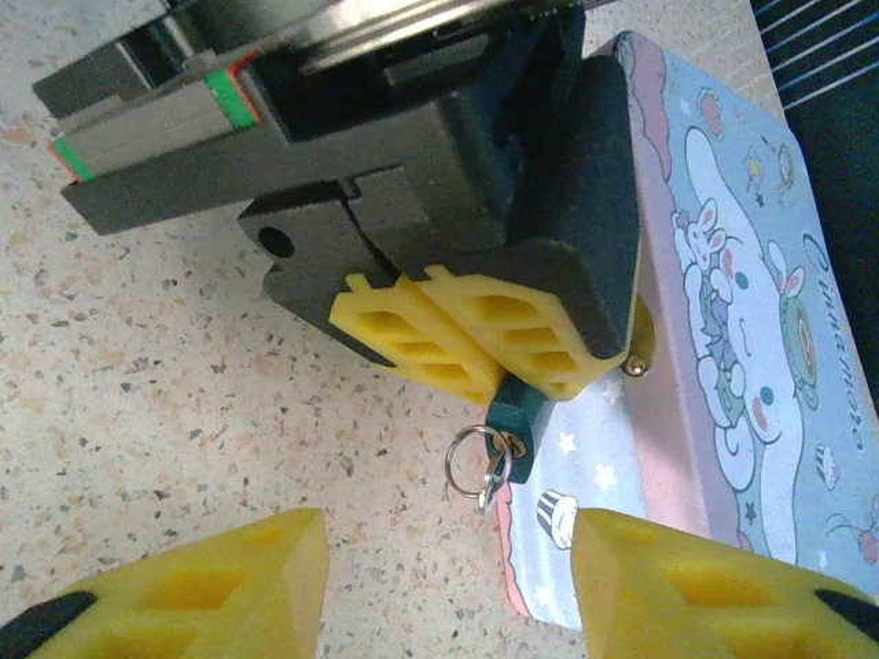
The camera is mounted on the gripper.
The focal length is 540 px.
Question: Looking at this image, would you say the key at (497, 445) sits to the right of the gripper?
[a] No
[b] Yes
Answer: [b] Yes

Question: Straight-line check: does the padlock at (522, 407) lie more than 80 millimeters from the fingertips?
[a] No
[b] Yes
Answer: [a] No

